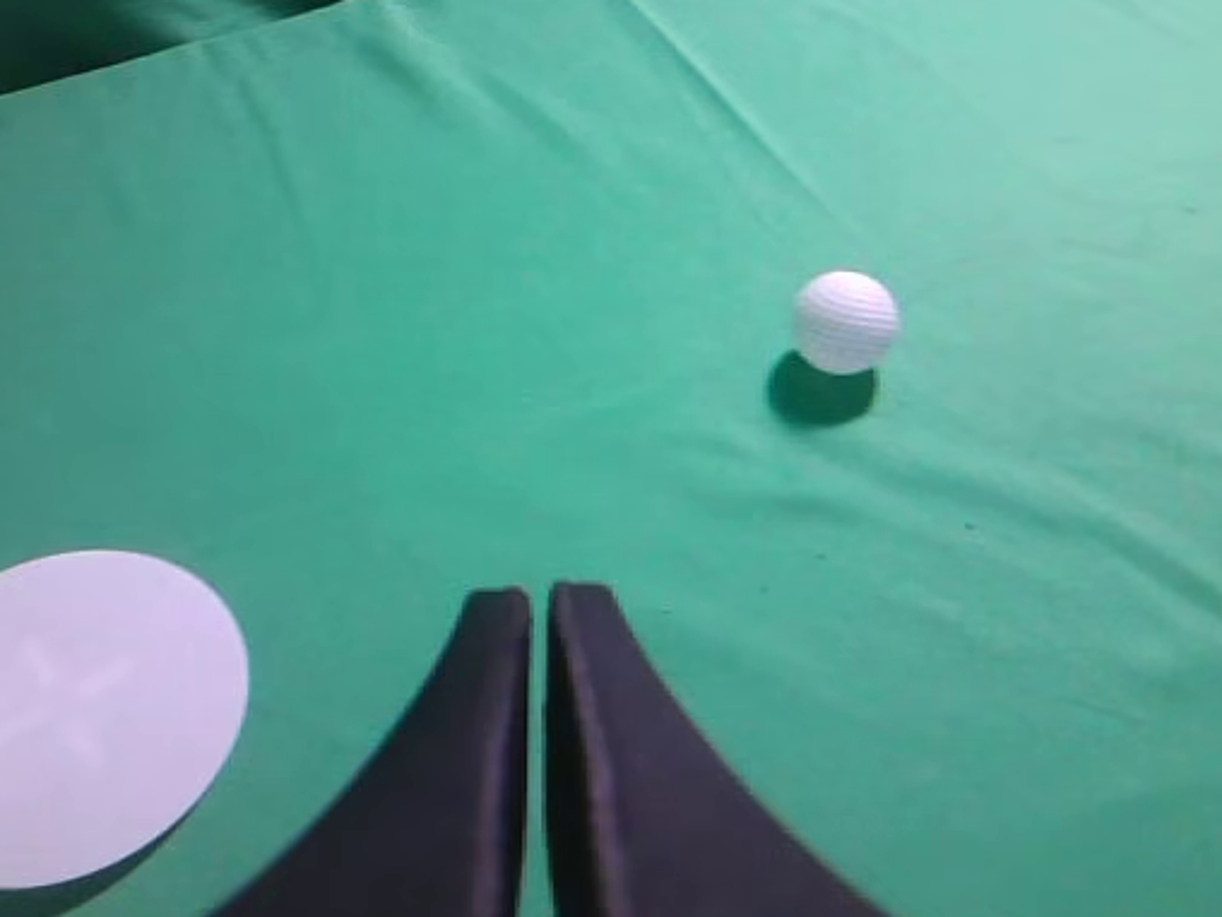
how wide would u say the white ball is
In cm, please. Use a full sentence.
The real width of the white ball is roughly 3.7 centimeters.
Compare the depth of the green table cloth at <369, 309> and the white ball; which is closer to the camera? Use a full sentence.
Of the white ball and the green table cloth at <369, 309>, the one nearer the lens is the white ball.
